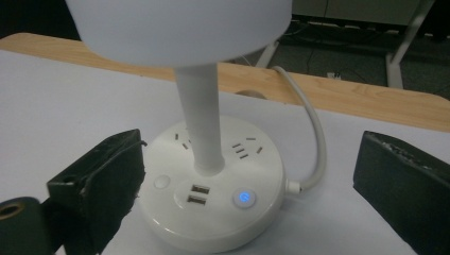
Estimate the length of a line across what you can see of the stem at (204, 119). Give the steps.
Real span ~ 2.0 cm
Opposite edges: (186, 121), (219, 119)
Apparent span = sqrt((219 - 186)**2 + (121 - 119)**2) = 33 px
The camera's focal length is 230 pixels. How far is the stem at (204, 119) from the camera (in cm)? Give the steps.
Distance = focal length * real span / apparent span = 230 * 2.0 / 33 = 13.9 cm
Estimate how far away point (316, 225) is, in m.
0.177
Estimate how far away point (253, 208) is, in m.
0.157
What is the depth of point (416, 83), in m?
1.345
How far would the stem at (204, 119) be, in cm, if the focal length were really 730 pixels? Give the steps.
Distance = focal length * real span / apparent span = 730 * 2.0 / 33 = 44.2 cm
